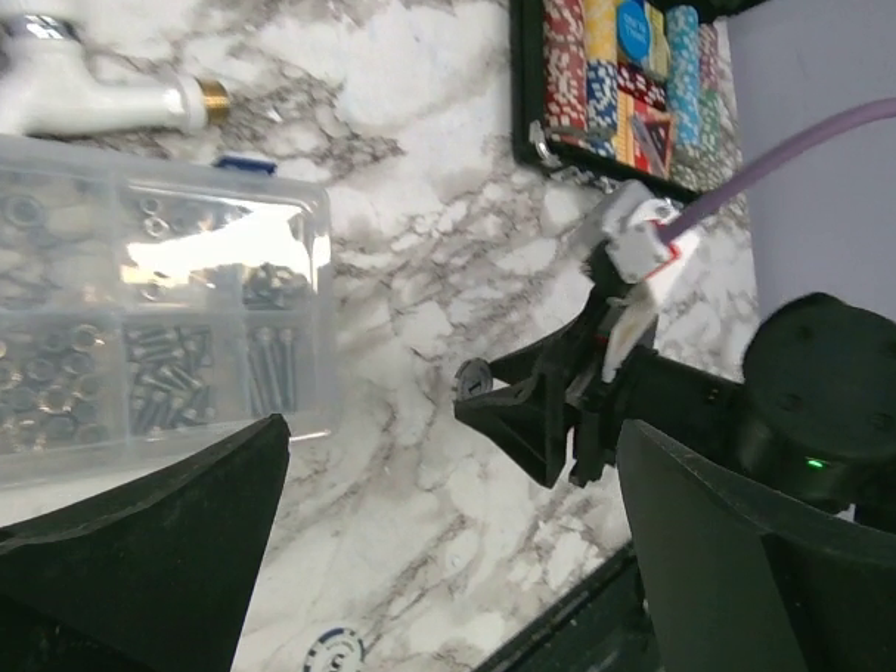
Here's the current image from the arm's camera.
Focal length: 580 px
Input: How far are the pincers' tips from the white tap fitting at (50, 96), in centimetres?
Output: approx 23.3 centimetres
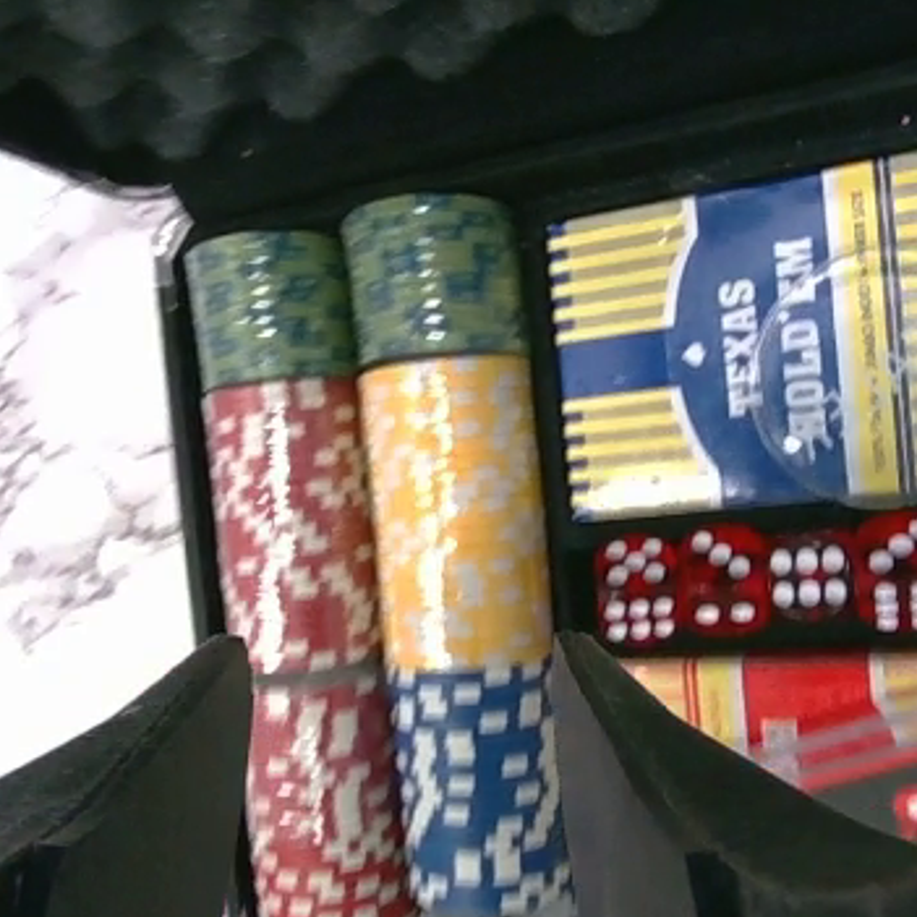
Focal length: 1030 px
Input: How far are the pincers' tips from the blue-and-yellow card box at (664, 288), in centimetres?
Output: approx 11.0 centimetres
